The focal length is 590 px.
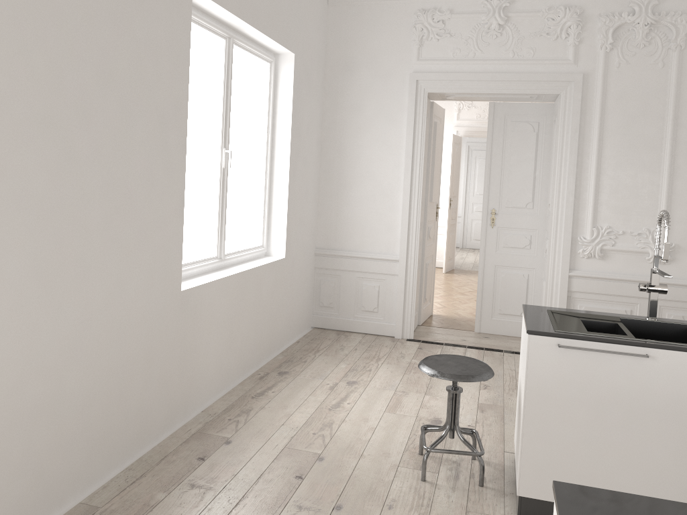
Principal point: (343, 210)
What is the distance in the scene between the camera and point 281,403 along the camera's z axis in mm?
4017

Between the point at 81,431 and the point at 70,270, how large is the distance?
77cm

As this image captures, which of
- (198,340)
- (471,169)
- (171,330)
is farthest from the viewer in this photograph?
(471,169)

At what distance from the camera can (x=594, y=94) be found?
5.33 m

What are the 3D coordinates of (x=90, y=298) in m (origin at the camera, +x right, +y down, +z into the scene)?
(-1.17, 0.41, 2.73)

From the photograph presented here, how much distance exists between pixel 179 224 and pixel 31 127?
122cm

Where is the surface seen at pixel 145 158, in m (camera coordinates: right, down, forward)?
(-1.03, -0.27, 3.08)

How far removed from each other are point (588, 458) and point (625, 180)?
10.7 feet

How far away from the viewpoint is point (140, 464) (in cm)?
309

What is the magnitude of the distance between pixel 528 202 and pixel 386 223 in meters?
1.48

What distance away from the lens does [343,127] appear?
595 cm

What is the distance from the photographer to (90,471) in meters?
2.81

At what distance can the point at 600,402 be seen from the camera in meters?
2.66

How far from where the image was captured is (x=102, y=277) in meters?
2.81

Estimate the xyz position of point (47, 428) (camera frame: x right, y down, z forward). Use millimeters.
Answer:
(-1258, 930, 2519)

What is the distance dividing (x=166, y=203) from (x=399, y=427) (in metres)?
1.98

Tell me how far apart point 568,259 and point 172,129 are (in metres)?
3.76

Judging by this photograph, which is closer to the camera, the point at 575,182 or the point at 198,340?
the point at 198,340

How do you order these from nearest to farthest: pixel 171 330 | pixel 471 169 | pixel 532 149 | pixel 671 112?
pixel 171 330 < pixel 671 112 < pixel 532 149 < pixel 471 169

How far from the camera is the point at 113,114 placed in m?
2.81

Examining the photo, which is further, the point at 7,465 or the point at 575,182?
the point at 575,182

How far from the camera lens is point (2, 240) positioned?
2227mm

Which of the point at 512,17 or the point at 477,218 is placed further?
the point at 477,218
